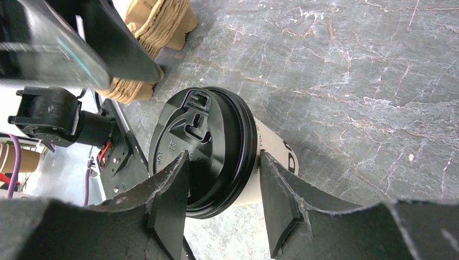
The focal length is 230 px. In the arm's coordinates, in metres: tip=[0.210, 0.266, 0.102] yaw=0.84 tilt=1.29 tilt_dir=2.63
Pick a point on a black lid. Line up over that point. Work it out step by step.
Black lid: at (218, 140)
Where the gripper would land: (225, 157)
Error right in the image: about 0.009 m (measured parallel to the ground, though from here the point appears left of the landing spot)
Error up in the image: about 0.004 m
Image right, in the arm's axes = (cos(yaw), sin(yaw)) = (cos(0.84), sin(0.84)) = (0.667, 0.745)
Image up, in the arm's axes = (-sin(yaw), cos(yaw)) = (-0.745, 0.667)
Move = error right * image right + error up * image up = 0.009 * (0.667, 0.745) + 0.004 * (-0.745, 0.667) = (0.003, 0.009) m
Target = tip + move = (0.210, 0.266) + (0.003, 0.009) = (0.213, 0.275) m
Length of the move = sqrt(0.003^2 + 0.009^2) = 0.009 m
Lined up before the move (within 0.02 m)? 0.009 < 0.02, so yes
